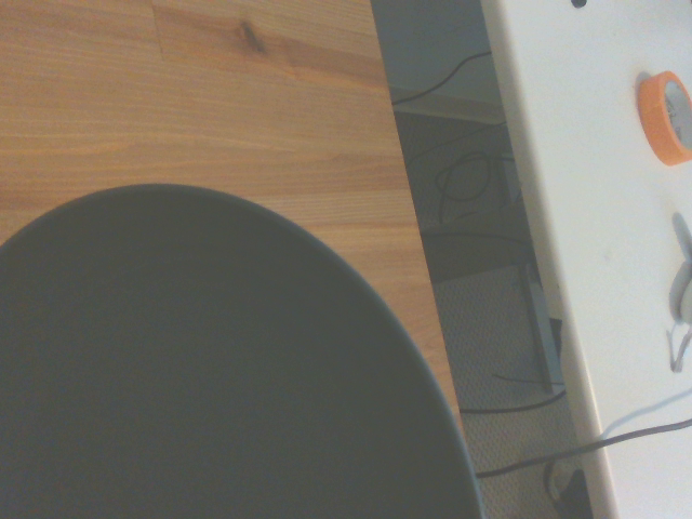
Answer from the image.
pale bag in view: No
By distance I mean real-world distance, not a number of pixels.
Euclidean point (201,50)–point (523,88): 31.4 centimeters
